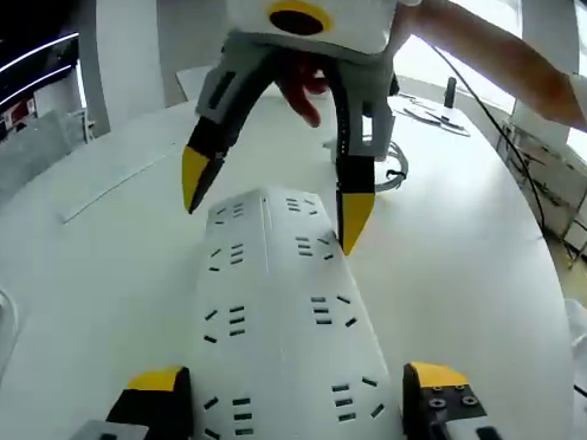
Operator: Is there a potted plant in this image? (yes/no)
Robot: no
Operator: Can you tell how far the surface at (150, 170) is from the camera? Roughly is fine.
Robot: 13 inches
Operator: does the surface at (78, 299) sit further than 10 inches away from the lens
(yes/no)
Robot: no
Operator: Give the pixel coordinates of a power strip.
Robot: (285, 345)
